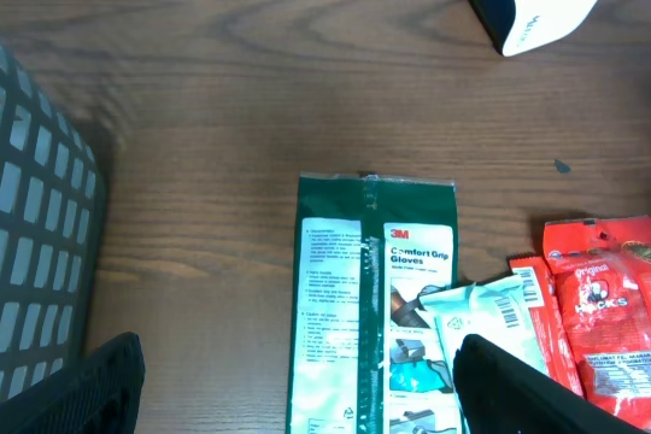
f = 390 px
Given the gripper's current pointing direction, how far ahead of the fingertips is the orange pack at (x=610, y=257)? ~0.190 metres
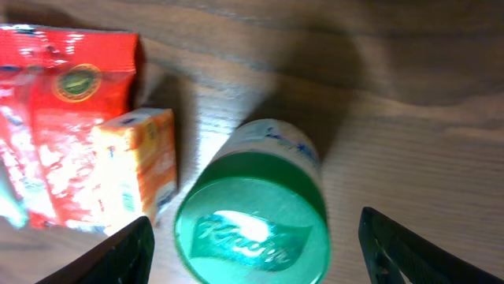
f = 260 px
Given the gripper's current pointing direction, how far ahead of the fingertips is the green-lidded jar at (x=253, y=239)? ~0.007 metres
